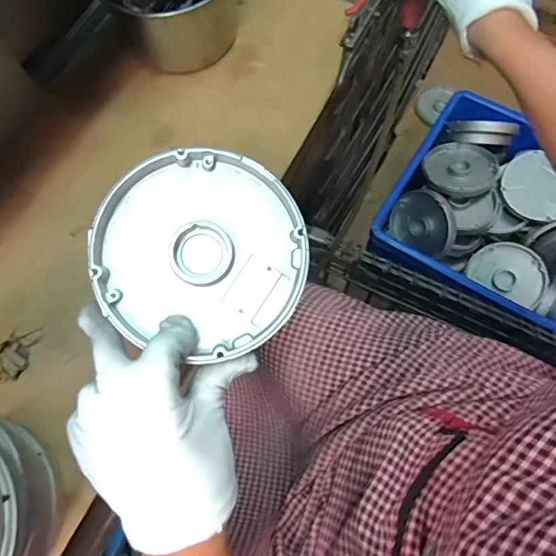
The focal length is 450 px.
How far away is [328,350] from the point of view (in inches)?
19.82

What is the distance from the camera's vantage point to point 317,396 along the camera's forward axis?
0.50 meters

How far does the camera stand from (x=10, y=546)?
27.7 centimetres

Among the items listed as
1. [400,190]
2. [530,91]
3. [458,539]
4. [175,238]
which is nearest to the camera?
[458,539]

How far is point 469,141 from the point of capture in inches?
36.20

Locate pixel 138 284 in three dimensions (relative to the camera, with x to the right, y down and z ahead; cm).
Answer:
(-9.6, 0.4, 31.1)

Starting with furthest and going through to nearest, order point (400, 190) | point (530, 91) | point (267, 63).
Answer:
point (400, 190) → point (267, 63) → point (530, 91)

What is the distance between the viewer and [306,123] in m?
0.47

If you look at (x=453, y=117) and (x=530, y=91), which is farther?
(x=453, y=117)

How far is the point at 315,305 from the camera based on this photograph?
536 millimetres

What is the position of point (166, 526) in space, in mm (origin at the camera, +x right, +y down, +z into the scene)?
(-65, 144, 271)

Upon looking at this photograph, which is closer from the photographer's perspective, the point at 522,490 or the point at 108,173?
the point at 522,490

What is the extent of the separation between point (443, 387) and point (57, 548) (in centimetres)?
35.8

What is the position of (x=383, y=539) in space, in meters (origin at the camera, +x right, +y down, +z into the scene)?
(0.084, 0.209, 0.372)

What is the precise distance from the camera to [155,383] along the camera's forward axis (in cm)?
26.0

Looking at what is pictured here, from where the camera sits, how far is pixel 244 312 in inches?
12.27

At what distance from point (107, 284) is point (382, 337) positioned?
30.4 centimetres

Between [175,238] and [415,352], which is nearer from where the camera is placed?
[175,238]

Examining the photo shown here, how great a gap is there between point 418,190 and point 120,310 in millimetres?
700

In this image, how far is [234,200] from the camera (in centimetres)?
32.0

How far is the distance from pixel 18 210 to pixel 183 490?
332mm

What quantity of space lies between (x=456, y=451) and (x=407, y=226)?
577 mm

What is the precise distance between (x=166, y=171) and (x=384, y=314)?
0.31 metres
